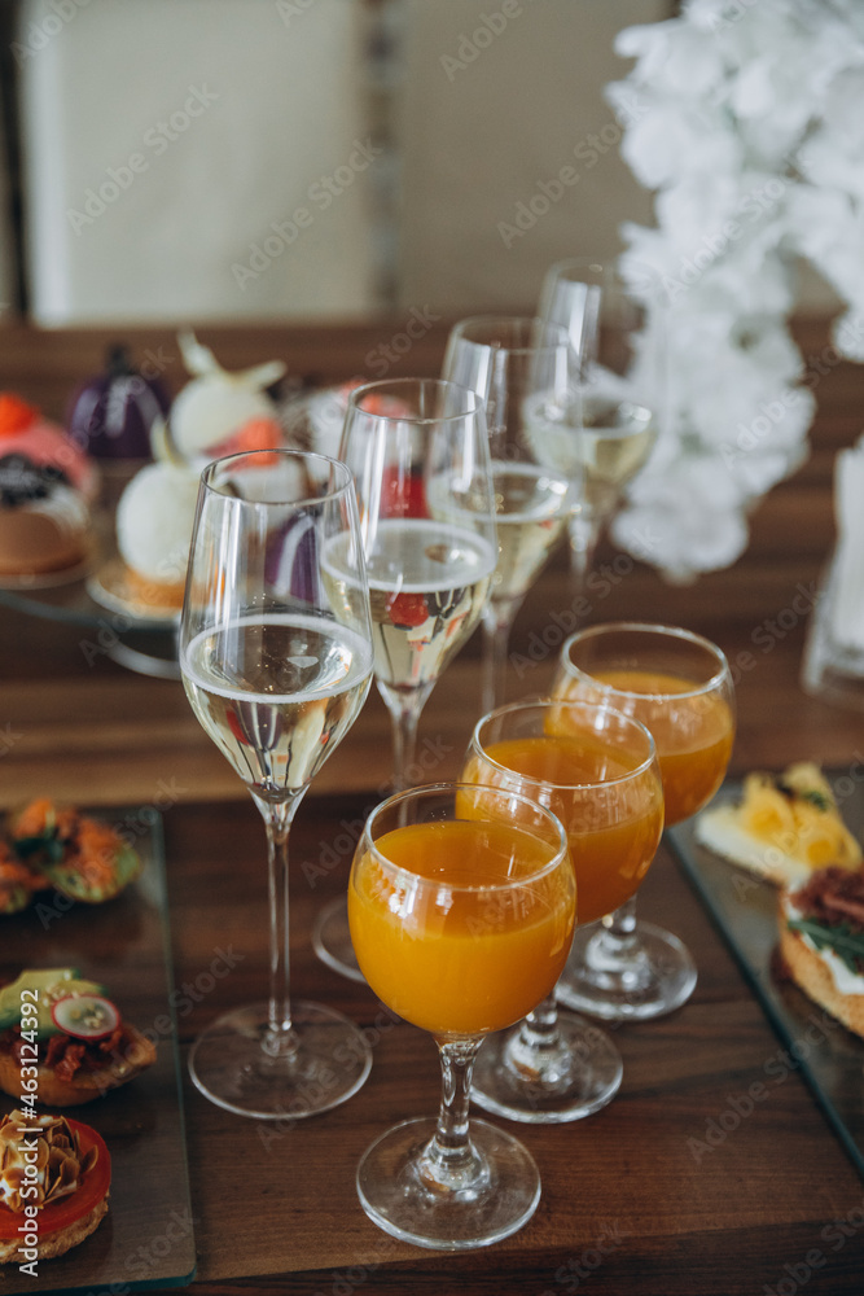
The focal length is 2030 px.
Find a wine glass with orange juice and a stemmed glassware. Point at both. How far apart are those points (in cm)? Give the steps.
Wine glass with orange juice: pixel (457, 985), depth: about 63.0 cm
Stemmed glassware: pixel (279, 731), depth: about 66.7 cm
Difference in the image plane: about 9.7 cm
Depth difference = 66.7 - 63.0 = 3.7 cm
Total distance = sqrt(difference in the image plane^2 + depth difference^2) = sqrt(9.7^2 + 3.7^2) = 10.4 cm
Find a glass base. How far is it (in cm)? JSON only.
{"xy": [285, 1075], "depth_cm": 71.8}
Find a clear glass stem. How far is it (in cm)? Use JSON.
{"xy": [279, 922], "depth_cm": 76.8}
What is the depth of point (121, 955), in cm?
75.8
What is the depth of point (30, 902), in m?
0.777
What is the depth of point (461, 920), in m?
0.623
